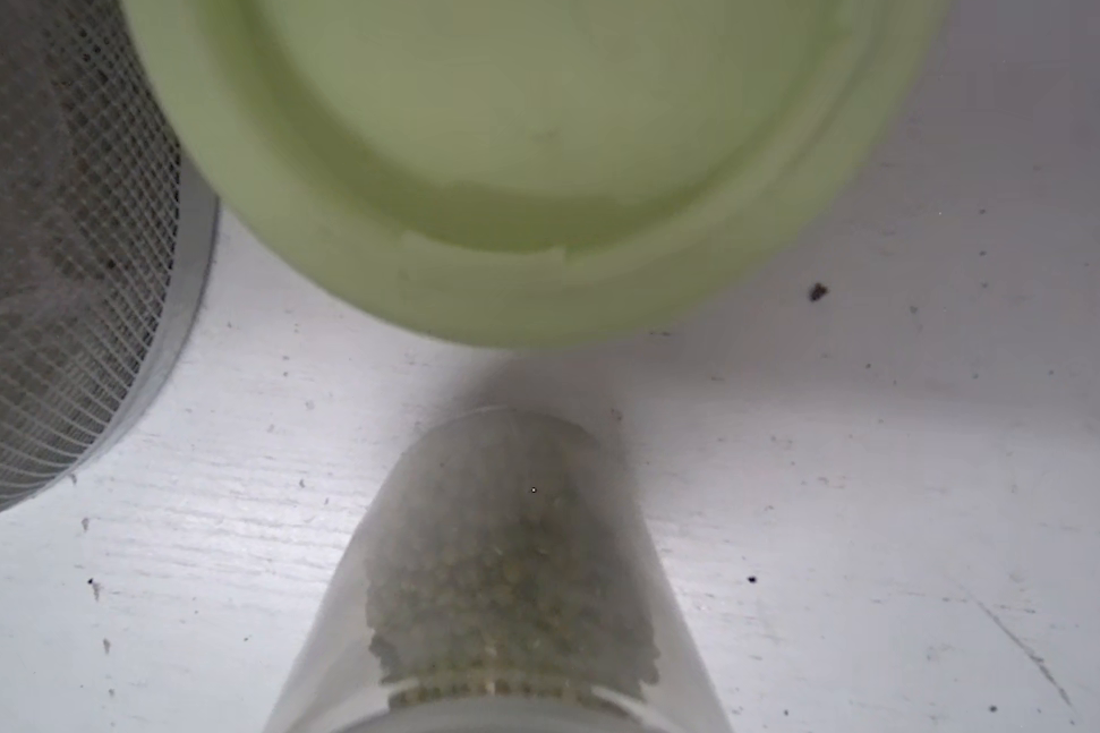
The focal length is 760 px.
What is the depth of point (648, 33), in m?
0.078
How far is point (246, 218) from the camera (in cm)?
7.9
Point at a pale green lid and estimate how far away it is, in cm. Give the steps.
Pixel: (538, 2)
Edges: (137, 45), (926, 45)
Apparent size = 926 - 137 = 789 px
Physical size ≈ 7.5 cm
Depth = focal length * physical size / apparent size = 760 * 7.5 / 789 = 7.2 cm
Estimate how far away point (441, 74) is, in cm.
8.1
